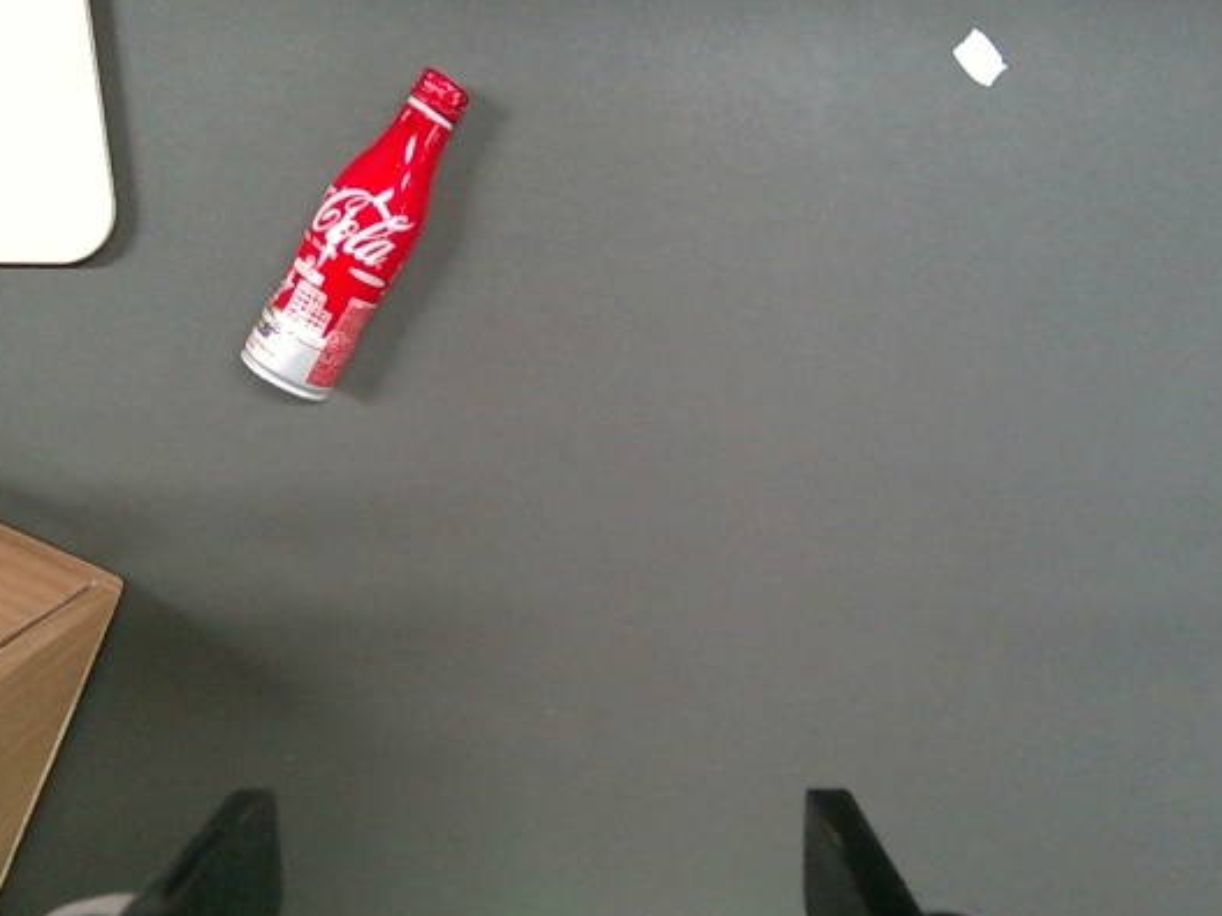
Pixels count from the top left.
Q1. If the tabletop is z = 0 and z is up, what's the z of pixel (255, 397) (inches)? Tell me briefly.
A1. It's 0.0 inches up.

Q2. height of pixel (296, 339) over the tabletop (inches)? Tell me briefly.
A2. It's 2.0 inches up.

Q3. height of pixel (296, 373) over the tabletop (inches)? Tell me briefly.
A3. It's 1.8 inches up.

